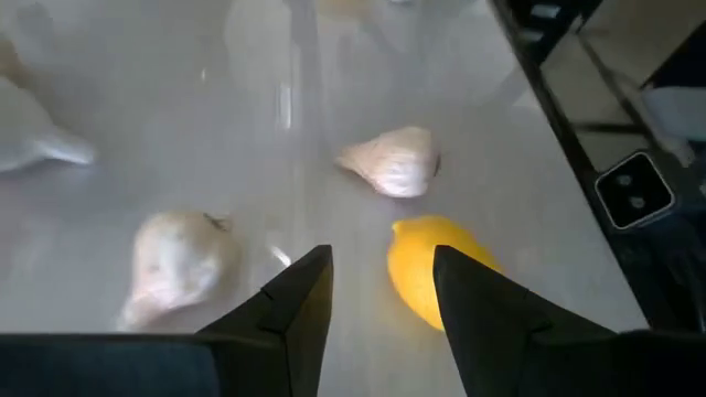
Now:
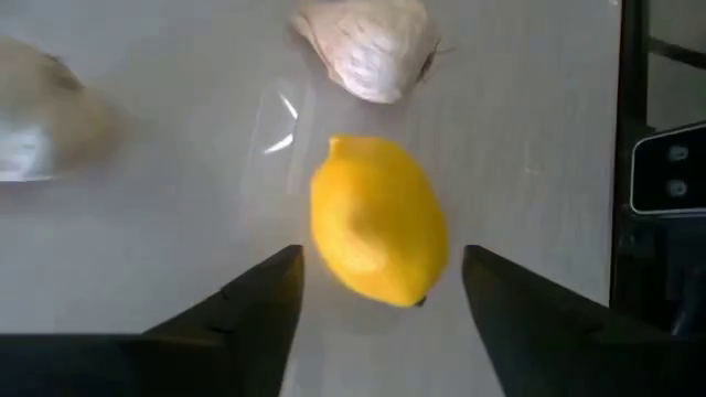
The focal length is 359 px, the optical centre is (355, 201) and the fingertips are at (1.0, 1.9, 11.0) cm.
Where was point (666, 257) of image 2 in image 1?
[661, 257]
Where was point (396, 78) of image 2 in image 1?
[424, 175]
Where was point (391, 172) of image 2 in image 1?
[449, 233]
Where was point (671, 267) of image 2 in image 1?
[669, 264]
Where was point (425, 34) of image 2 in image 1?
[433, 145]
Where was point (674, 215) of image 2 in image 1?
[647, 222]
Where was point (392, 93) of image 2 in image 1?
[422, 186]
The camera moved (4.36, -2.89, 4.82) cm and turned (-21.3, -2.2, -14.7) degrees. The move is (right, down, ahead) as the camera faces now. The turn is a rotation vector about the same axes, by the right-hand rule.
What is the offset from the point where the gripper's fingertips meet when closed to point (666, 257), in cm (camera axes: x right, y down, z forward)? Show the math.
Same point in image 1: (661, 257)
Lens distortion: small
Corrected for the turn = (661, 257) rotated by (21.3, 2.2, 14.7) degrees = (669, 202)
Shift in y = 202 - 257 = -55 px
Pixels from centre = 202 - 201 = 1 px
Depth = (focal length × move down - pixels from centre × move ahead) / shift = (359 × (-2.89) - 1 × 4.82) / (-55) = (-1037.51 - 4.82) / (-55) = -1042.33 / (-55) = 19.0 cm
Right of the camera ≈ 16.8 cm
Down from the camera ≈ 3.0 cm
Offset = (right, down, depth) - fingertips = (16.8, 3.0, 19.0) - (1.0, 1.9, 11.0) = (15.8, 1.1, 8.0) cm
If I closed now, would that point be between the fingertips? no
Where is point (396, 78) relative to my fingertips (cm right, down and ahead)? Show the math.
Same point in image 1: (424, 175)
Lens distortion: small
Corrected for the turn = (424, 175) rotated by (21.3, 2.2, 14.7) degrees = (469, 54)
Shift in x = 469 - 396 = 73 px
Pixels from centre = 469 - 355 = 114 px
Depth = (focal length × move right - pixels from centre × move ahead) / shift = (359 × 4.36 - 114 × 4.82) / 73 = (1565.24 - 549.48) / 73 = 1015.76 / 73 = 13.9 cm
Right of the camera = (x - centre x) × depth / focal length = (396 - 355) × 13.9 / 359 = 1.6 cm
Down from the camera = (y - centre y) × depth / focal length = (78 - 201) × 13.9 / 359 = -4.8 cm
Offset = (right, down, depth) - fingertips = (1.6, -4.8, 13.9) - (1.0, 1.9, 11.0) = (0.6, -6.7, 2.9) cm
If I closed now, would that point be between the fingertips? no
